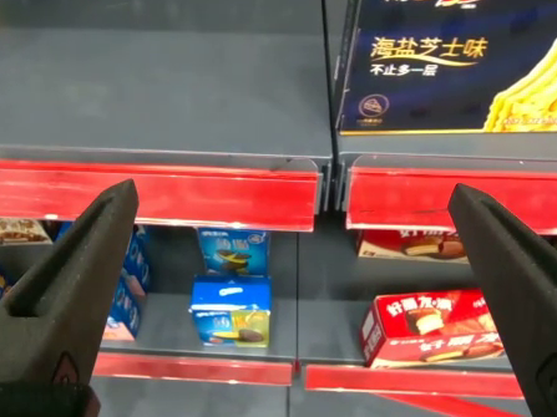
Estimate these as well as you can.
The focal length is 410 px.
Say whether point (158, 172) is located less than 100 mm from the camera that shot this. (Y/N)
N
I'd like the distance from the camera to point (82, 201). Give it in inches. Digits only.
9.8
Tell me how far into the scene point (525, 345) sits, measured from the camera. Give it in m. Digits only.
0.092
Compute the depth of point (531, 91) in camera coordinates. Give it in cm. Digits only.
23.1
